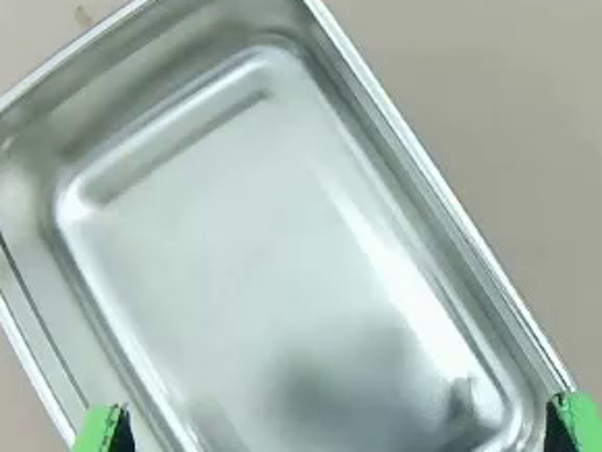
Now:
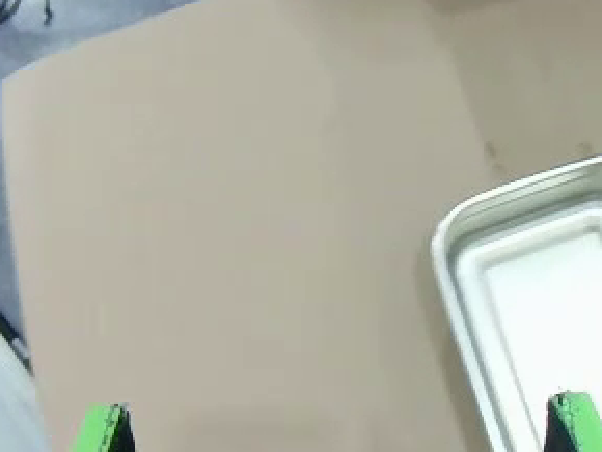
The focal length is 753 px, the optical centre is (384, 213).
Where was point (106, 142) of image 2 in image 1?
out of view
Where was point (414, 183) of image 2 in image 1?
out of view
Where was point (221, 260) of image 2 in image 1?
out of view
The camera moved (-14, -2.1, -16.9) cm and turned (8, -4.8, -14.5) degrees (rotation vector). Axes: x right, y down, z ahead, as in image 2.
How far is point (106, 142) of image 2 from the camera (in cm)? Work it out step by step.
In image 1: out of view, so can't triangulate
Depth by eye ≈ 48.1 cm
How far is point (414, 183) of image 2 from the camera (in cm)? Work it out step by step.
In image 1: out of view, so can't triangulate
Depth by eye ≈ 45.3 cm
